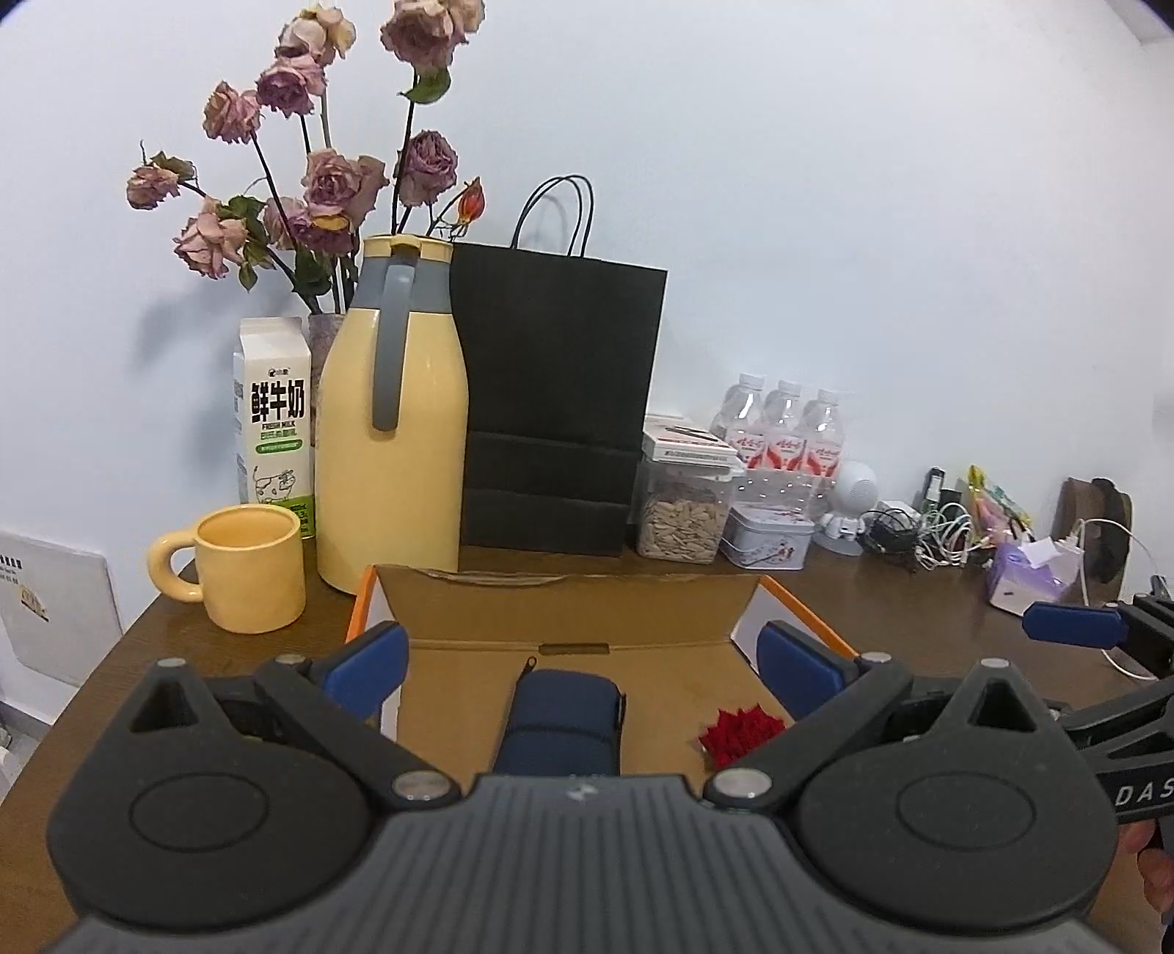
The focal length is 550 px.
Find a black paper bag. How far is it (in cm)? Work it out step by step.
Pixel: (558, 397)
Opposite edges: (521, 549), (561, 255)
Size in pixels = sqrt((561 - 521)**2 + (549 - 255)**2) = 297 px
Real size ~ 32.7 cm
Distance = focal length * real size / size in pixels = 550 * 32.7 / 297 = 60.6 cm
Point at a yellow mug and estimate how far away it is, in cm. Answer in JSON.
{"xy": [250, 569], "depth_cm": 35.7}
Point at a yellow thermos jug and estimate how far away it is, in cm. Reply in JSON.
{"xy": [393, 412], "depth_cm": 39.4}
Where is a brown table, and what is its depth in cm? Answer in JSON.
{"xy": [910, 624], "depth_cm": 54.8}
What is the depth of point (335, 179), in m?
0.377
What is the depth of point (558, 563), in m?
0.600
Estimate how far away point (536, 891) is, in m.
0.042
